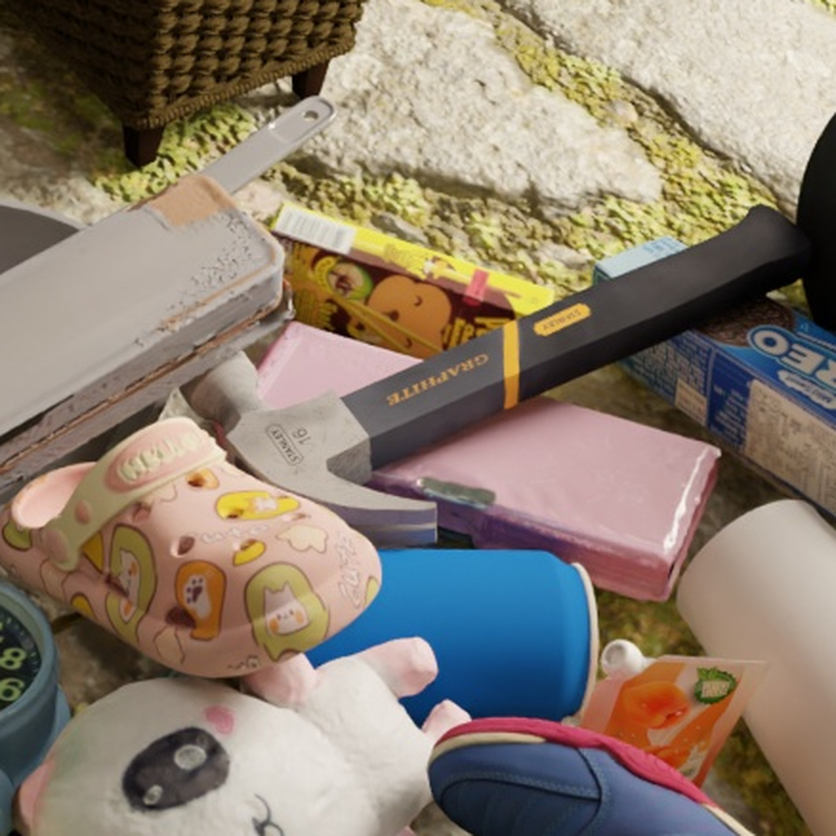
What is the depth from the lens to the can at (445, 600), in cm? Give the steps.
Opposite edges: (305, 656), (597, 656)
Actual size parallel to the image plane ~ 12.7 cm
Apparent size = 597 - 305 = 292 px
Focal length ~ 1750 px
Depth = focal length * actual size / apparent size = 1750 * 12.7 / 292 = 76.1 cm
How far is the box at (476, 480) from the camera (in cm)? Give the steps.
Opposite edges: (258, 390), (699, 525)
Actual size parallel to the image plane ~ 22.3 cm
Apparent size = sqrt((699 - 258)**2 + (525 - 390)**2) = 461 px
Depth = focal length * actual size / apparent size = 1750 * 22.3 / 461 = 84.7 cm
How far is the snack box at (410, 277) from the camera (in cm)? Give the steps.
Opposite edges: (272, 220), (540, 308)
Actual size parallel to the image plane ~ 14.7 cm
Apparent size = sqrt((540 - 272)**2 + (308 - 220)**2) = 282 px
Depth = focal length * actual size / apparent size = 1750 * 14.7 / 282 = 91.2 cm
